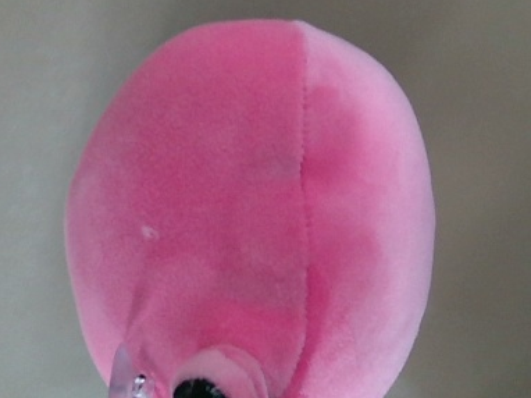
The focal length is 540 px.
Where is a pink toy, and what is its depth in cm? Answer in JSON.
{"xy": [252, 217], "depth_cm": 15.9}
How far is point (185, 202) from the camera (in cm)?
16.1
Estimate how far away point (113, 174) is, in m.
0.172
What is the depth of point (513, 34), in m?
0.458
